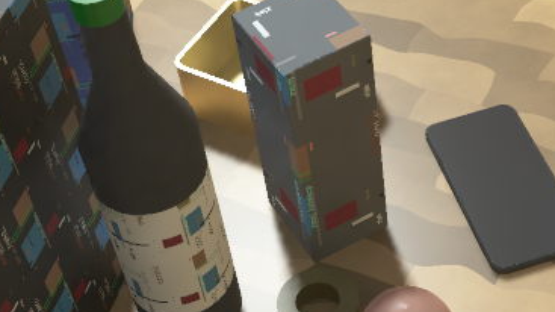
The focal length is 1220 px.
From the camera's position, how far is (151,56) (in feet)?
3.574

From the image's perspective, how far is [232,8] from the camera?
1.046m

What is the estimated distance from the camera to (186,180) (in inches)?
29.81

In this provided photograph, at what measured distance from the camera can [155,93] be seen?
2.381ft

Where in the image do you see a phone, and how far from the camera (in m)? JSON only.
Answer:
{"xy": [505, 190], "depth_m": 0.922}
